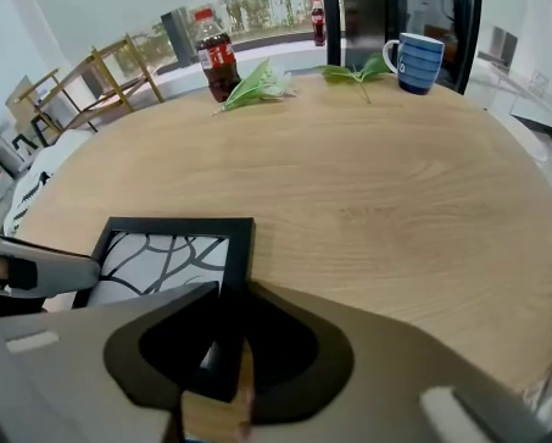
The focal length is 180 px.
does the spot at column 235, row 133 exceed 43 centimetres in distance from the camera no
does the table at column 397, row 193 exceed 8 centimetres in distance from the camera yes
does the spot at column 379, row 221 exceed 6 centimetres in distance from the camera yes
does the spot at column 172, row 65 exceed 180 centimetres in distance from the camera no
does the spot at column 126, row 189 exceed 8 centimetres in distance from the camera yes
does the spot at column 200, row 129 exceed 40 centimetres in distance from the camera no
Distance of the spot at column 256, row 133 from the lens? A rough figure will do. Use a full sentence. The spot at column 256, row 133 lies at roughly 21 centimetres from the camera.
